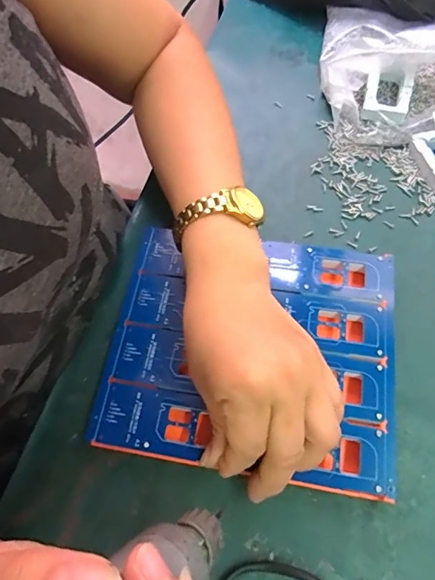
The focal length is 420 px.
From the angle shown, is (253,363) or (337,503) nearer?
(253,363)

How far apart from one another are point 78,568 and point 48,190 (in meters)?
0.15

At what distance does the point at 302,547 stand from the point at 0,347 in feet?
0.68

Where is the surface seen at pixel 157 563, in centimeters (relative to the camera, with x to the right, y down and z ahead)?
(-1.9, 8.7, 13.8)

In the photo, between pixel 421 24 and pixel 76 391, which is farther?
pixel 421 24

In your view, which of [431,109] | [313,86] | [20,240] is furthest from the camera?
[313,86]

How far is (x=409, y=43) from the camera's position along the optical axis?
39.3 cm

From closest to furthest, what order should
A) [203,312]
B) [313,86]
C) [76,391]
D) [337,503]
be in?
[203,312]
[337,503]
[76,391]
[313,86]

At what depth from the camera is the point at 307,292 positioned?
0.991 feet

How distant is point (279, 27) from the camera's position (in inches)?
18.23

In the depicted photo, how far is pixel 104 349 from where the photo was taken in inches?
12.47

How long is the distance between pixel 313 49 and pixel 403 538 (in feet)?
1.48

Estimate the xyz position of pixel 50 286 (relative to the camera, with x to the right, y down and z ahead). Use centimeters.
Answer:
(-8.3, -0.2, 20.8)

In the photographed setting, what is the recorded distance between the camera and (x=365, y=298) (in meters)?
0.30

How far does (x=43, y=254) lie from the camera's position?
19.9cm

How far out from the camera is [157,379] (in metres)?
0.28

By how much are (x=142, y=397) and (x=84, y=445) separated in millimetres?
56

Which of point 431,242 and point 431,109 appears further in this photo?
point 431,109

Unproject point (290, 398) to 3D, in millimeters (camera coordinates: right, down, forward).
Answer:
(36, 54, 211)

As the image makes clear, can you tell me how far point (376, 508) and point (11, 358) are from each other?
229 millimetres

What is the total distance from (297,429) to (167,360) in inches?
4.23

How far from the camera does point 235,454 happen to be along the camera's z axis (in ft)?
0.73

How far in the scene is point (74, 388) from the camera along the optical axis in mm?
306
